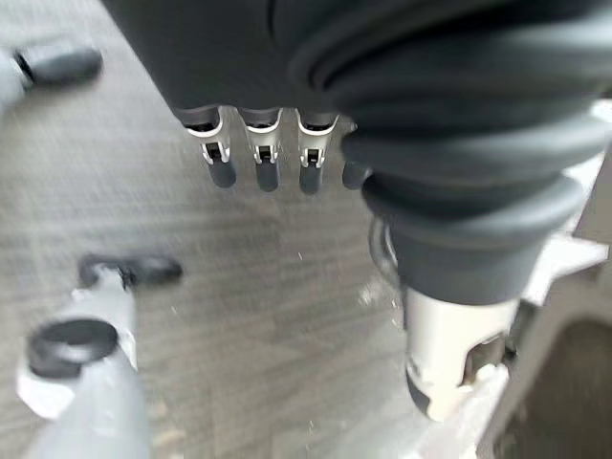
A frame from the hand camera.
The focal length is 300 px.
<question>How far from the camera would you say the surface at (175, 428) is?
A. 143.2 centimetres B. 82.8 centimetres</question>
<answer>B.</answer>
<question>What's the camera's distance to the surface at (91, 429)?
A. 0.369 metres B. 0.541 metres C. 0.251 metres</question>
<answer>C.</answer>
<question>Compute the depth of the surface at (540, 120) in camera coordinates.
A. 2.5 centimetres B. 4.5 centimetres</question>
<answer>B.</answer>
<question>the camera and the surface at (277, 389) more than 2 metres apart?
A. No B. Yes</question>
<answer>A.</answer>
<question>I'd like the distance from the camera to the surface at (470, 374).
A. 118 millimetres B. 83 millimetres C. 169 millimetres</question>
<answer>B.</answer>
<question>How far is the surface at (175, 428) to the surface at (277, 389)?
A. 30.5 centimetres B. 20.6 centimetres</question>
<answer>A.</answer>
